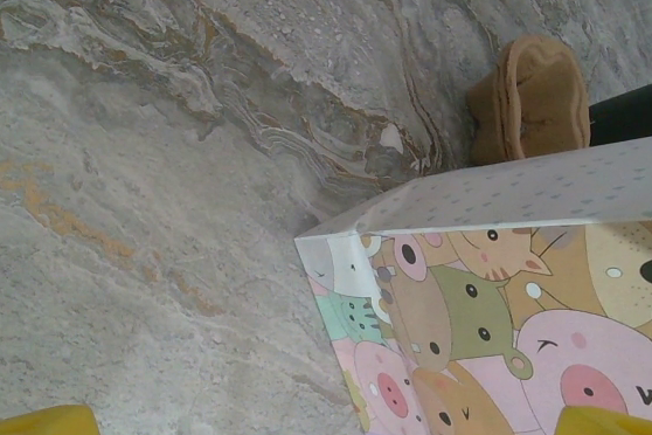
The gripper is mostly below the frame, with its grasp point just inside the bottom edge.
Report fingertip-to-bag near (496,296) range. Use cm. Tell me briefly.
Estimated at 10.3 cm.
